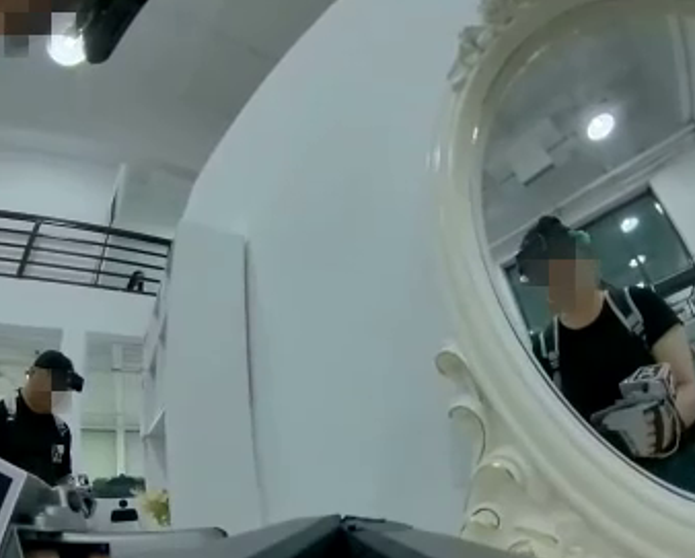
nearer of point 290,443 and point 305,77:
point 290,443
depth of point 412,167 (cm):
54.9
camera-to-point 342,534 distance (cm):
7.9
farther of point 295,394 and point 301,143:
point 301,143
camera range to point 513,239 (cm):
35.5
